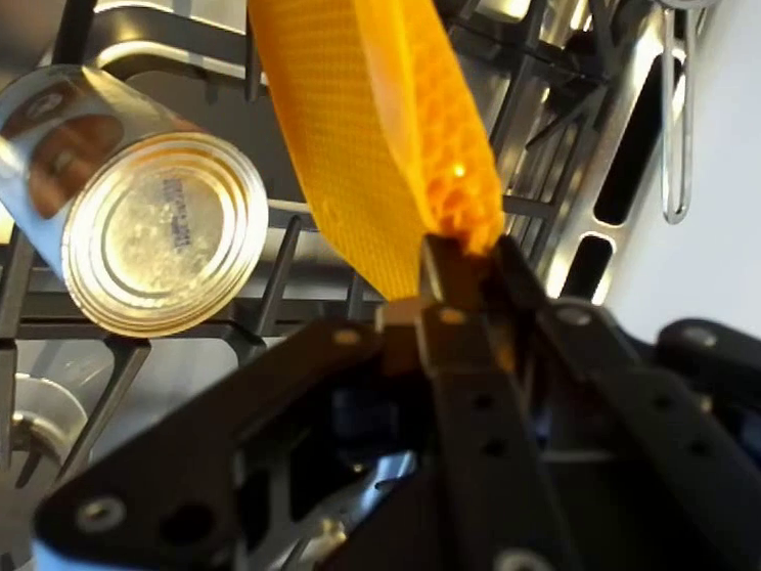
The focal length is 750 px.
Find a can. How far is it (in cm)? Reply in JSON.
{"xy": [130, 193], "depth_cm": 23.9}
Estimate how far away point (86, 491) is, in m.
0.087
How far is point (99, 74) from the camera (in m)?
0.305
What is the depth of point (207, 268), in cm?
26.5
